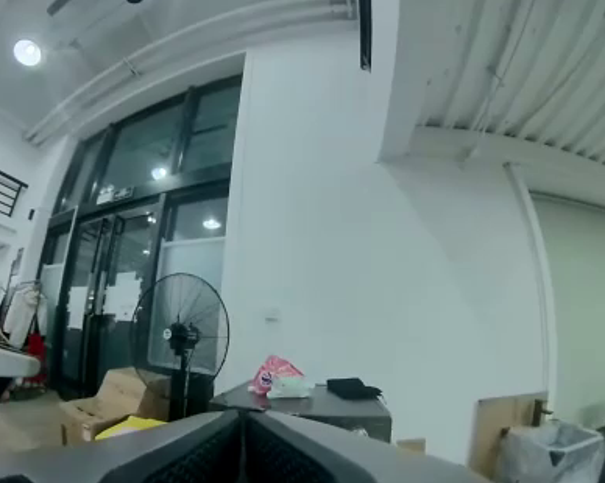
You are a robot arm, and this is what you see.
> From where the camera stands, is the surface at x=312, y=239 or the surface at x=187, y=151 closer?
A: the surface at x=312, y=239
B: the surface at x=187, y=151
A
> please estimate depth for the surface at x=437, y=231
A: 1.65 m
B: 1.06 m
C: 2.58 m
A
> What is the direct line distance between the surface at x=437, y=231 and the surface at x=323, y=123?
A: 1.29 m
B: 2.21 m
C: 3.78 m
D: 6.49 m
A
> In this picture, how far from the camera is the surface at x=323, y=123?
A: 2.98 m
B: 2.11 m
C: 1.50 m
B
